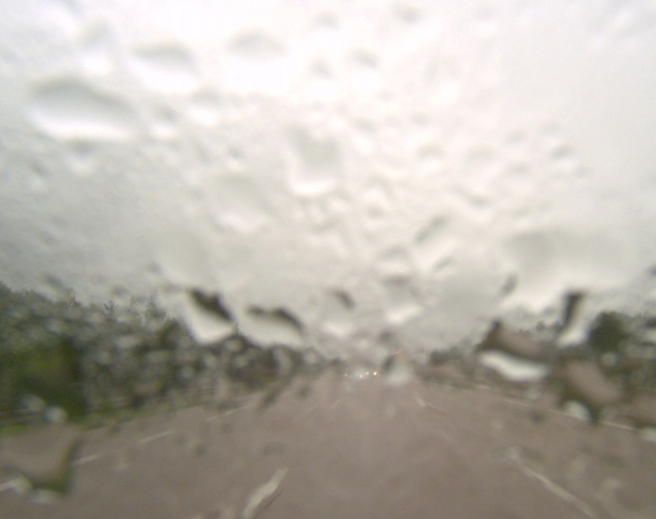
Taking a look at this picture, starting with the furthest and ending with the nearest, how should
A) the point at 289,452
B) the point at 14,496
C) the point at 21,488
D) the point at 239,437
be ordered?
the point at 239,437 → the point at 289,452 → the point at 21,488 → the point at 14,496

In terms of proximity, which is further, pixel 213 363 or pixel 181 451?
pixel 213 363

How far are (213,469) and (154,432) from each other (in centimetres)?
655

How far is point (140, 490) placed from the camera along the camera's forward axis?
7.18 m

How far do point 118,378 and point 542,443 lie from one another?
53919mm

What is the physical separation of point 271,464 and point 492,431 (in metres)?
5.93

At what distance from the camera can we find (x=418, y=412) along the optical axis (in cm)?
1752

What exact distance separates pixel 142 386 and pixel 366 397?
41.3 metres

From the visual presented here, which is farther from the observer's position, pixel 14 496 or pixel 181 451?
pixel 181 451

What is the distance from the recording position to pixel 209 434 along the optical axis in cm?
1370

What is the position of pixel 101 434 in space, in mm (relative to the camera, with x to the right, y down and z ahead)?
(-6393, 4946, 14527)

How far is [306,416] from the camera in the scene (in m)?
17.6

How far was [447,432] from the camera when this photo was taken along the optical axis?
12.0 metres

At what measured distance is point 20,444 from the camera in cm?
1211

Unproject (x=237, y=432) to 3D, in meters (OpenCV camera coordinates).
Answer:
(-2.46, 4.65, 13.65)

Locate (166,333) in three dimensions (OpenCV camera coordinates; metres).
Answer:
(-19.27, 9.12, 63.66)

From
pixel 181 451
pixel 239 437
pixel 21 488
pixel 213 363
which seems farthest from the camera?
pixel 213 363

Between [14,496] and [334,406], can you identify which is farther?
[334,406]

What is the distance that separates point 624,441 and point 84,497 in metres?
9.66

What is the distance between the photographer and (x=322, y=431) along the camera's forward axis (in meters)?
13.1

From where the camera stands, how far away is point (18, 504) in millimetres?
6672

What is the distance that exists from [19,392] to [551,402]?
35364mm

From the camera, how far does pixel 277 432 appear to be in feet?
43.6
